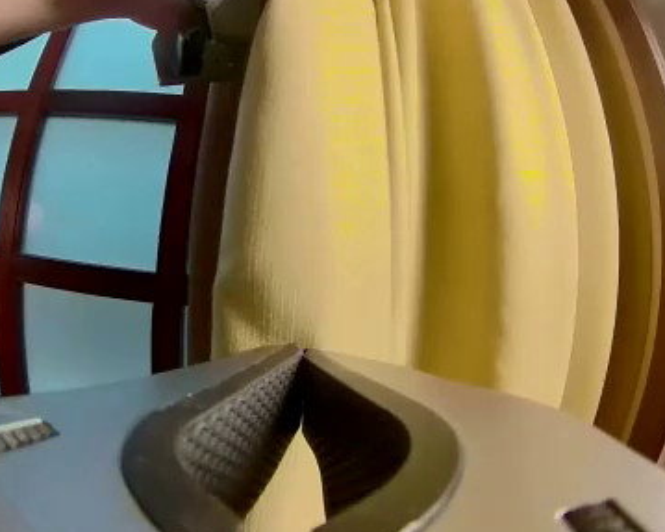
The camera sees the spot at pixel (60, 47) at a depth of 9.1 inches.
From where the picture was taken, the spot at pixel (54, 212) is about 11.2 inches away.
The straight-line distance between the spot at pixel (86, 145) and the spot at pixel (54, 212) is 4.3 inches.
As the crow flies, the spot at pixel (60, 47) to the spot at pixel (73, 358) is 19.4 inches.
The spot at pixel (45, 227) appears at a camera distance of 11.1 inches.
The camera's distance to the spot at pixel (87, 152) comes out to 11.5 inches.
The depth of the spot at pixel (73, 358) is 12.3 inches.
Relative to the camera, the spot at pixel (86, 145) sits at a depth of 11.4 inches.
